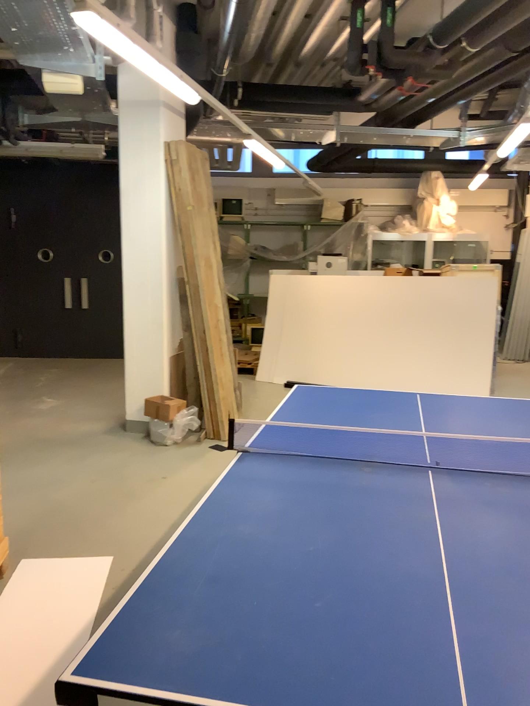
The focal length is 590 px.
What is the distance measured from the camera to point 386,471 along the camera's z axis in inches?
87.0

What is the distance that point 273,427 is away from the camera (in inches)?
103

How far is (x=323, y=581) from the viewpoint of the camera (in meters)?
1.45

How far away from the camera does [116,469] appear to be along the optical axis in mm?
4301

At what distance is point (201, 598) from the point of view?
1382 mm

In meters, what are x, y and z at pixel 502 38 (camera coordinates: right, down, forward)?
(1.52, -1.95, 3.74)

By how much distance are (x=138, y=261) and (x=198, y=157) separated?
1018 millimetres

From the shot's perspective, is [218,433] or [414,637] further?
[218,433]

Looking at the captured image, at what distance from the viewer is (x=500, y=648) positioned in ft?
4.02

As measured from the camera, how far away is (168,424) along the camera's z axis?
193 inches

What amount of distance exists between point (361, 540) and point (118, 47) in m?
2.84

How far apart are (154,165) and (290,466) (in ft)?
11.1

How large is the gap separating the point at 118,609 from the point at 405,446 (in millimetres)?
1302

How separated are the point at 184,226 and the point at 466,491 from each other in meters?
3.52

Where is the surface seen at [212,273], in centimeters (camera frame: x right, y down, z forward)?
(-42, -59, 484)

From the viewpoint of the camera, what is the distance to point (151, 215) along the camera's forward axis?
15.9ft

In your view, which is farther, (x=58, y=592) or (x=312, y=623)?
(x=58, y=592)

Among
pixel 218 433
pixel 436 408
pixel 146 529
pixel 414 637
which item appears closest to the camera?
pixel 414 637

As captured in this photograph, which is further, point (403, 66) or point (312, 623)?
point (403, 66)

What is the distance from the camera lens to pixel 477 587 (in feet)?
4.72

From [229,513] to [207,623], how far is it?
568mm

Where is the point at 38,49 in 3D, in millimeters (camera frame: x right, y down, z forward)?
(-1425, -1872, 3725)

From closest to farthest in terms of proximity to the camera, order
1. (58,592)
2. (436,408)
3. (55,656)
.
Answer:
(55,656), (58,592), (436,408)
